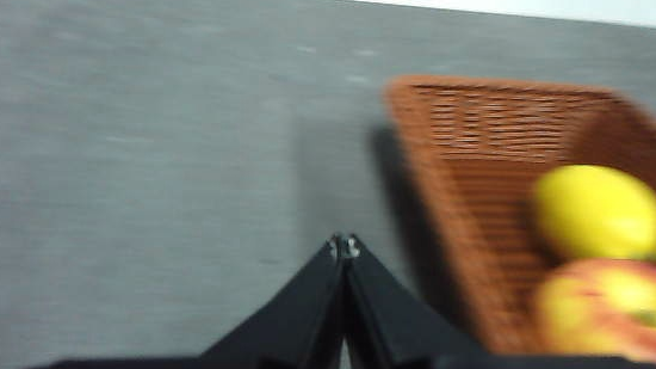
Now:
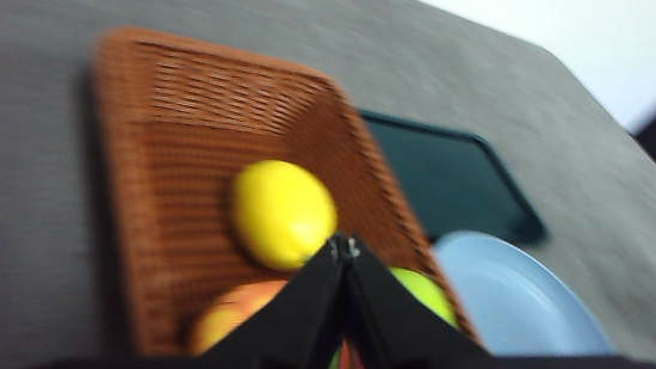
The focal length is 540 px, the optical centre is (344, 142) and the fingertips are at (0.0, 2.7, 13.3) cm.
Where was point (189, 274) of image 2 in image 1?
[512, 285]
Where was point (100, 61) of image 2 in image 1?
[386, 108]
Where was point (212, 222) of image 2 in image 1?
[518, 240]
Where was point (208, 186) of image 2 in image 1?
[505, 209]
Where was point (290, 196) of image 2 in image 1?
[605, 193]
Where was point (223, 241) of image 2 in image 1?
[533, 258]
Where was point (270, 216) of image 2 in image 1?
[585, 215]
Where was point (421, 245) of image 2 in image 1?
out of view
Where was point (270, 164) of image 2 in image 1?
[572, 168]
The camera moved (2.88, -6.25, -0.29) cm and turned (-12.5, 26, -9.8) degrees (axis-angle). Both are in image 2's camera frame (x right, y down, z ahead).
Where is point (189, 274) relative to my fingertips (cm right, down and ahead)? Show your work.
In image 1: (512, 285)
Lens distortion: small
Without the rotation = (512, 285) rotated by (12.5, -26, 9.8) degrees = (245, 165)
Disparity in y = 165 − 274 = -109 px
Pixels from centre = 165 − 142 = 23 px
Depth = (focal length × move down − pixels from centre × move ahead) ÷ disparity = (540 × (-6.25) − 23 × (-0.29)) ÷ (-109) = (-3375 − (-6.67)) ÷ (-109) = -3368.33 ÷ (-109) = 30.9 cm
Right of the camera = (x − centre x) × depth ÷ focal length = (189 − 344) × 30.9 ÷ 540 = -8.9 cm
Down from the camera = (y − centre y) × depth ÷ focal length = (274 − 142) × 30.9 ÷ 540 = 7.6 cm
Offset = (right, down, depth) − fingertips = (-8.9, 7.6, 30.9) − (0.0, 2.7, 13.3) = (-8.9, 4.9, 17.6) cm
Would the fingertips close on that exact spot? no
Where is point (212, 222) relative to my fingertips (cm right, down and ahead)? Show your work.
In image 1: (518, 240)
Lens distortion: small
Without the rotation = (518, 240) rotated by (12.5, -26, 9.8) degrees = (258, 124)
Disparity in y = 124 − 222 = -98 px
Pixels from centre = 124 − 142 = -18 px
Depth = (focal length × move down − pixels from centre × move ahead) ÷ disparity = (540 × (-6.25) − (-18) × (-0.29)) ÷ (-98) = (-3375 − 5.22) ÷ (-98) = -3380.22 ÷ (-98) = 34.5 cm
Right of the camera = (x − centre x) × depth ÷ focal length = (212 − 344) × 34.5 ÷ 540 = -8.4 cm
Down from the camera = (y − centre y) × depth ÷ focal length = (222 − 142) × 34.5 ÷ 540 = 5.1 cm
Offset = (right, down, depth) − fingertips = (-8.4, 5.1, 34.5) − (0.0, 2.7, 13.3) = (-8.4, 2.4, 21.2) cm
Would the fingertips close on that exact spot? no
